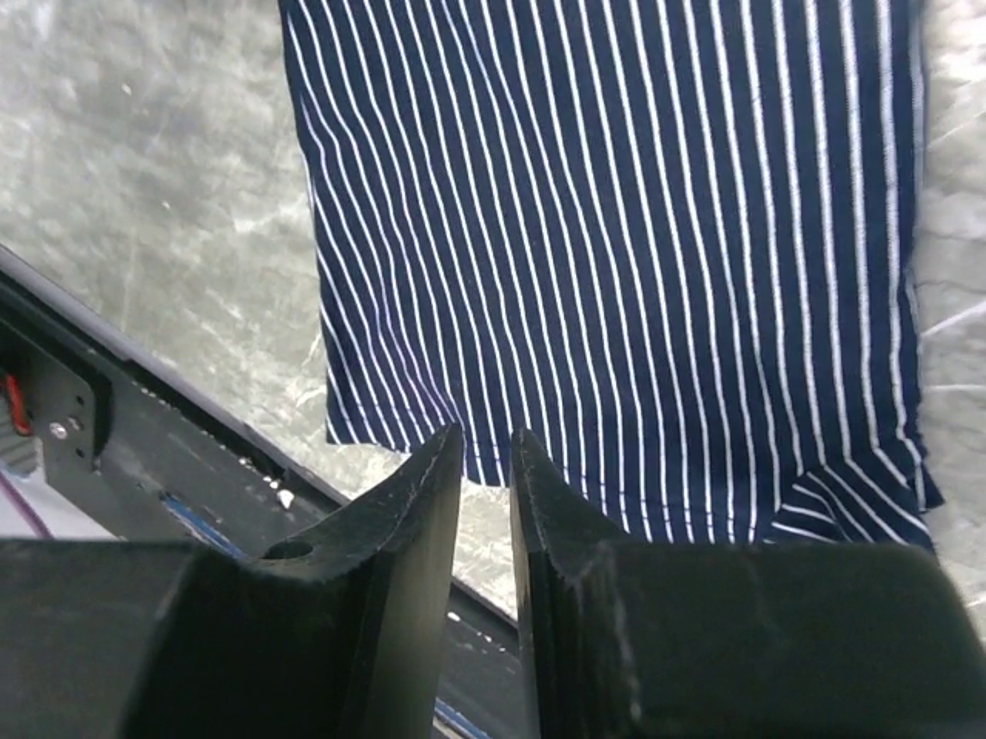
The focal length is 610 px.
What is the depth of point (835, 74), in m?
0.14
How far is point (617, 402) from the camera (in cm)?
19.6
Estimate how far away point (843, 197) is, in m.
0.15
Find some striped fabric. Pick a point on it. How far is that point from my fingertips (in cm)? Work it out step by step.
Where the fingertips would meet: pixel (483, 441), depth ~ 14.9 cm
Striped fabric: pixel (613, 224), depth ~ 17.3 cm
Ahead = object depth - fingertip depth = 17.3 - 14.9 = 2.4 cm
Right of the fingertips ~ 3.7 cm
Down from the fingertips ~ -5.9 cm
Distance = sqrt(ahead**2 + right**2 + down**2) = sqrt(2.4**2 + 3.7**2 + (-5.9)**2) = 7.4 cm
